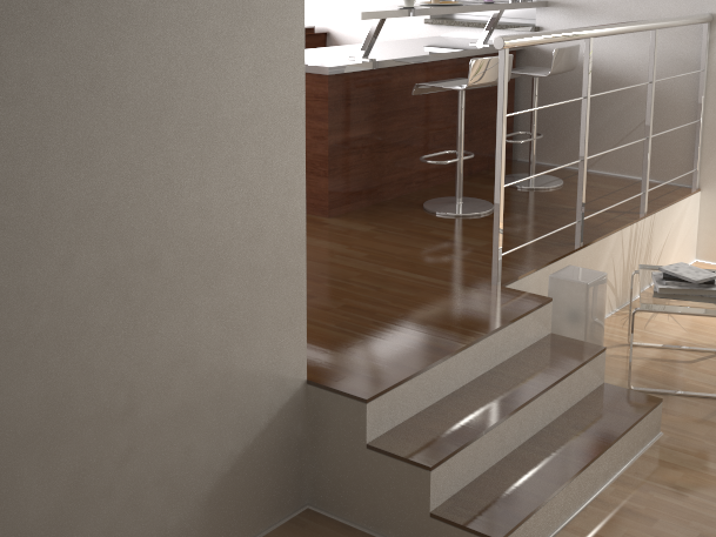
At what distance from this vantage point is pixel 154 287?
2860mm

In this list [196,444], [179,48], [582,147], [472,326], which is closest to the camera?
[179,48]

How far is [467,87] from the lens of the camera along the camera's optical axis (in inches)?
202

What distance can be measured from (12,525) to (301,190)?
122 centimetres

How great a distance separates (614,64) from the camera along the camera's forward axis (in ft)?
20.3

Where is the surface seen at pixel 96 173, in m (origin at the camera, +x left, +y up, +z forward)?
(0.65, 0.24, 2.64)

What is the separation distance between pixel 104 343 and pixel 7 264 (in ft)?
1.23

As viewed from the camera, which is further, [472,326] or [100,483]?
[472,326]

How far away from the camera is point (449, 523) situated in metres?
3.20

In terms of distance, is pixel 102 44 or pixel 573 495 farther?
pixel 573 495

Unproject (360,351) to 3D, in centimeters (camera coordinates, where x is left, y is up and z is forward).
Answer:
(-1, -29, 367)

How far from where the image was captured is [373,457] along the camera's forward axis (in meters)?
3.34

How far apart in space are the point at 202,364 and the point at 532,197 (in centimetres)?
316

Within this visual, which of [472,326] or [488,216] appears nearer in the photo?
[472,326]

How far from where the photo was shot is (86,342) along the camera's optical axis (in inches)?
107

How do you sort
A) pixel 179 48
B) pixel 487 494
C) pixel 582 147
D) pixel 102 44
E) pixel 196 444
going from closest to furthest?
pixel 102 44 → pixel 179 48 → pixel 196 444 → pixel 487 494 → pixel 582 147

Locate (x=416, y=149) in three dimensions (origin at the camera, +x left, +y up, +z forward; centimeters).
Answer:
(-34, 68, 587)

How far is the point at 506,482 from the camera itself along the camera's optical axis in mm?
3399

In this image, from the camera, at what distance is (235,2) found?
9.40 feet

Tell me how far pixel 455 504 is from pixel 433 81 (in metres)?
2.76

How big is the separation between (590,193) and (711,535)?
2878 mm

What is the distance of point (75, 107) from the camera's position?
2.54 m

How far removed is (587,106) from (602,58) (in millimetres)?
1686
